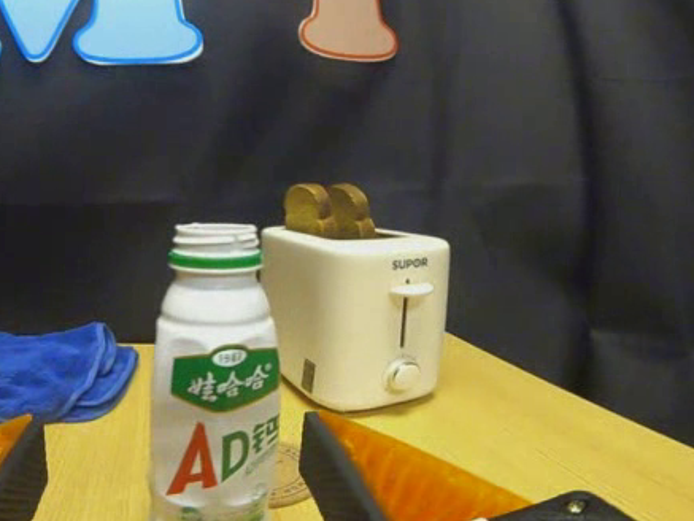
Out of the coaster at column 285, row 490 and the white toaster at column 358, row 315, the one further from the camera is the white toaster.
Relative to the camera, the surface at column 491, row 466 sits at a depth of 34.6 cm.
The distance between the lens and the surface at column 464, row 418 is 42.8 cm.
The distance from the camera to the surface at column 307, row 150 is 60.5 cm.
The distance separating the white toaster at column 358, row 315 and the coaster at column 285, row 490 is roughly 16.2 cm.
